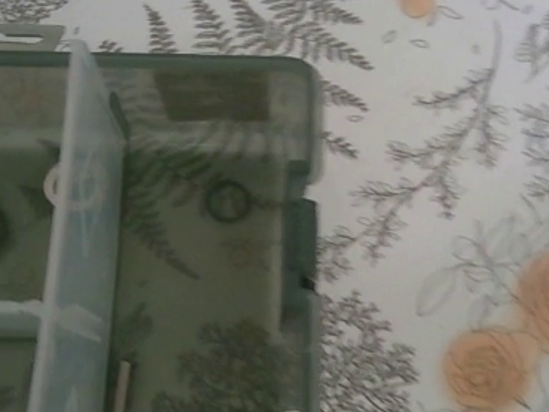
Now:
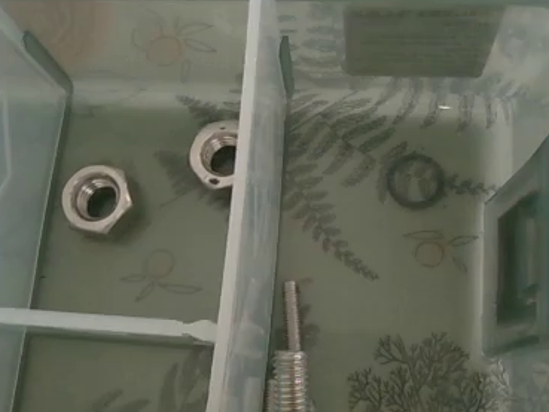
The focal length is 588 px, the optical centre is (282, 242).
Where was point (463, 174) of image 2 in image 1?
[265, 195]
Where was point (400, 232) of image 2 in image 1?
[217, 241]
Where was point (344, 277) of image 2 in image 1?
[173, 278]
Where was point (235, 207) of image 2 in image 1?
[57, 216]
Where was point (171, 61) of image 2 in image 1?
[27, 111]
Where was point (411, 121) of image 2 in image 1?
[225, 155]
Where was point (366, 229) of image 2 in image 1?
[190, 240]
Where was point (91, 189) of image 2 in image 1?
out of view
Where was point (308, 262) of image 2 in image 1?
[144, 268]
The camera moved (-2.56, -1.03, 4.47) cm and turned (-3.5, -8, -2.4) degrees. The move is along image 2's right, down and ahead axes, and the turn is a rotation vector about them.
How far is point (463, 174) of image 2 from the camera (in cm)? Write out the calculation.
Same point in image 1: (265, 195)
Lens distortion: small
With the camera's turn undone = (265, 195) rotated by (3.5, 8, 2.4) degrees = (350, 159)
Disparity in x = 350 − 463 = -113 px
Pixels from centre = 350 − 282 = 68 px
Depth = (focal length × move right − pixels from centre × move ahead) / disparity = (588 × (-2.56) − 68 × 4.47) / (-113) = (-1505.28 − 303.96) / (-113) = -1809.24 / (-113) = 16.0 cm
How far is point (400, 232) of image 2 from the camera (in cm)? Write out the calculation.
Same point in image 1: (217, 241)
Lens distortion: small
With the camera's turn undone = (217, 241) rotated by (3.5, 8, 2.4) degrees = (300, 204)
Disparity in x = 300 − 400 = -100 px
Pixels from centre = 300 − 282 = 18 px
Depth = (focal length × move right − pixels from centre × move ahead) / disparity = (588 × (-2.56) − 18 × 4.47) / (-100) = (-1505.28 − 80.46) / (-100) = -1585.74 / (-100) = 15.9 cm
